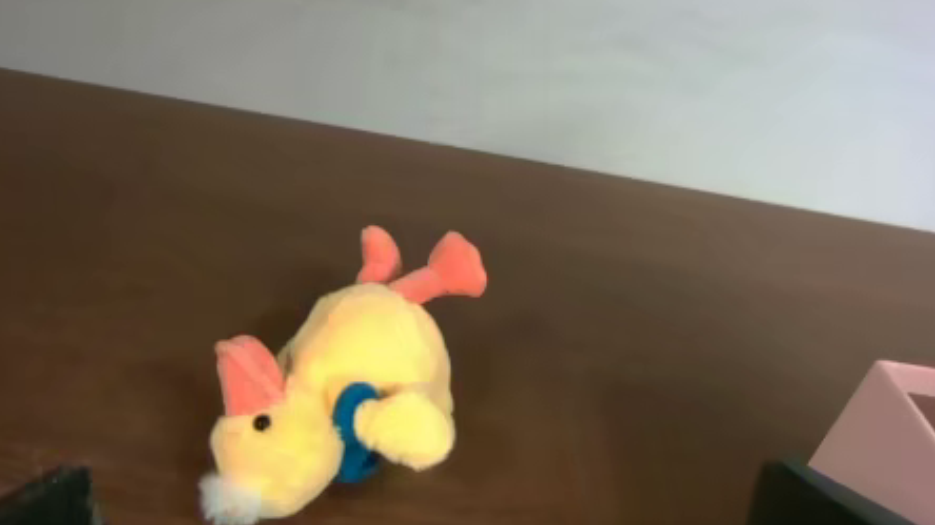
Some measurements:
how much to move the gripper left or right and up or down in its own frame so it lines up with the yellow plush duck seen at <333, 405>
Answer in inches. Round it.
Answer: Left 2 inches, down 4 inches.
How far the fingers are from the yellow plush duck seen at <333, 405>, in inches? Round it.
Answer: 7 inches.
